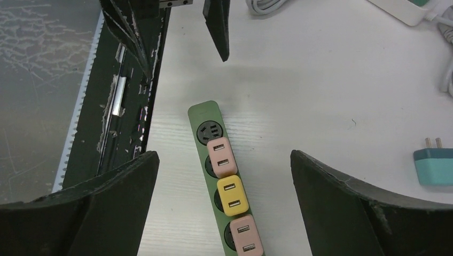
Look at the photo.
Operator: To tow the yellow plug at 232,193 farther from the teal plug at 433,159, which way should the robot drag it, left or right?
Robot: left
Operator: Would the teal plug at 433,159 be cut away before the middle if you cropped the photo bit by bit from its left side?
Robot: no
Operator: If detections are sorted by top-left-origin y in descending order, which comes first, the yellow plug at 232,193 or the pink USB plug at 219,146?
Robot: the yellow plug
